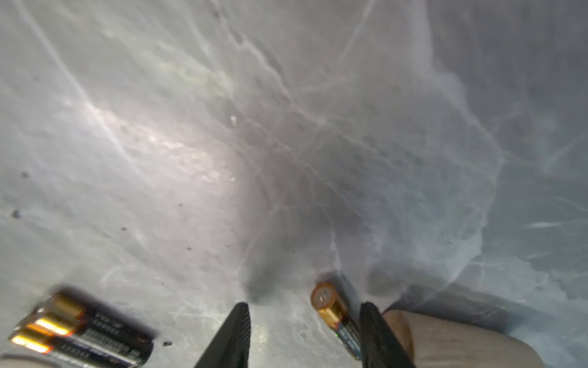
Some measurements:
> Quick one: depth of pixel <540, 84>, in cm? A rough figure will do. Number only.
6
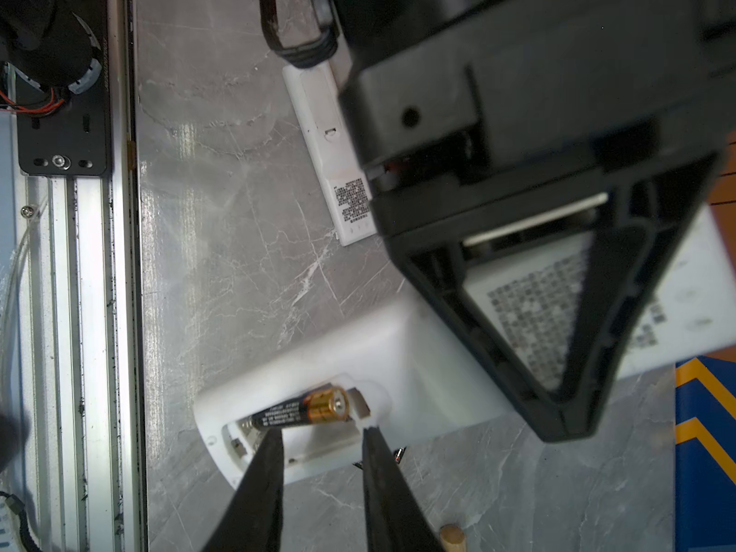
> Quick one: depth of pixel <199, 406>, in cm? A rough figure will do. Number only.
12
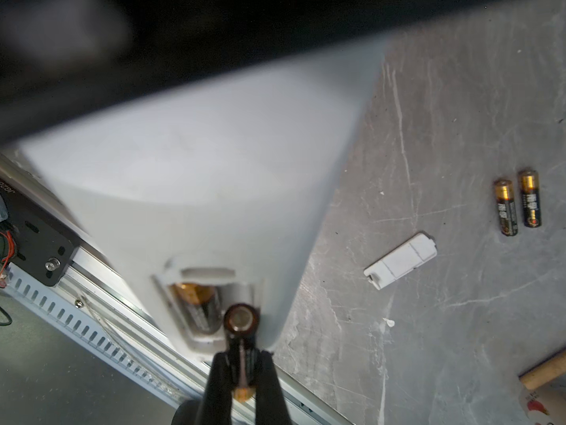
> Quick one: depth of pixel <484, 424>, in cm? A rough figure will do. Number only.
33
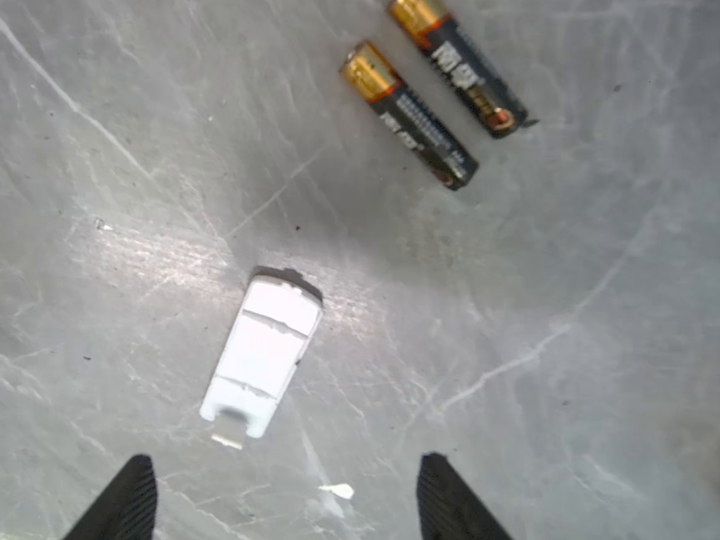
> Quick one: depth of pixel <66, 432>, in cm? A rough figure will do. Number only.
15
